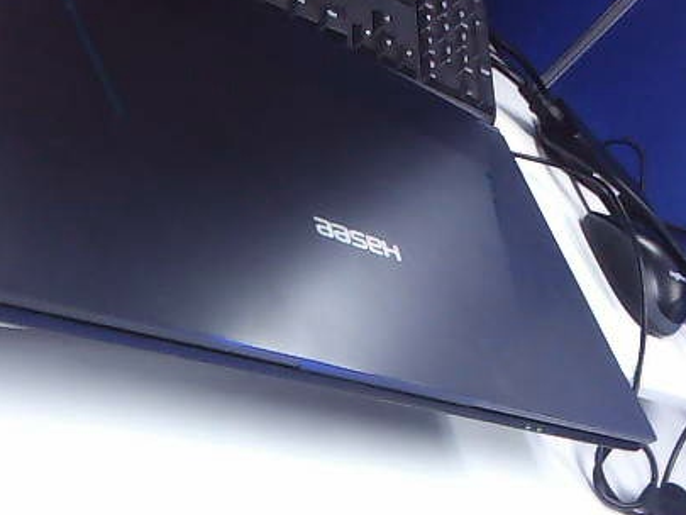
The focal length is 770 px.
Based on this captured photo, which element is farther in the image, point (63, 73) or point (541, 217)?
point (541, 217)

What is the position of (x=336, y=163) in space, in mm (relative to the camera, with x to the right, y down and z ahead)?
(-3, -44, 361)

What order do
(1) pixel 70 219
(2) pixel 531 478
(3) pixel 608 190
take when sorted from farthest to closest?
(3) pixel 608 190
(2) pixel 531 478
(1) pixel 70 219

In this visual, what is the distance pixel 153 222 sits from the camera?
0.253 metres

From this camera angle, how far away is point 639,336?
0.533 metres

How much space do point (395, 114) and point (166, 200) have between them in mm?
205

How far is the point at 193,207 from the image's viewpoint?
27.2 cm

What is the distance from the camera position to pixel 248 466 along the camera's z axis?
12.39 inches

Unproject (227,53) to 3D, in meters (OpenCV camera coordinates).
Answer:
(-0.053, -0.094, 0.359)

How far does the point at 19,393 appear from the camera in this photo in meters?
0.267

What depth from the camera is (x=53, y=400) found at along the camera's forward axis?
27.5 cm

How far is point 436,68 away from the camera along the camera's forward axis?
549 mm

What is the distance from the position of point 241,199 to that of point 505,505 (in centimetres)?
23.4

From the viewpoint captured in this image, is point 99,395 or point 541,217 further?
point 541,217

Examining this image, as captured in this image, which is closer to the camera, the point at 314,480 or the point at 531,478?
the point at 314,480

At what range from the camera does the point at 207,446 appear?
0.308 meters

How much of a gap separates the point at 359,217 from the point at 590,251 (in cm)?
28.7

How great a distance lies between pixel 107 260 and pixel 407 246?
0.161 m

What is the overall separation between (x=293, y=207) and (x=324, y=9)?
0.708ft

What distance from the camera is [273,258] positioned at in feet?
0.932

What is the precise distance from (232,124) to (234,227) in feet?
0.206

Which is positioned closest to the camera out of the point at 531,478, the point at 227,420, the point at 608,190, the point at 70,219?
the point at 70,219

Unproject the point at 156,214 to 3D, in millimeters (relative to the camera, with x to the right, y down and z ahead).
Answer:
(-63, -15, 257)
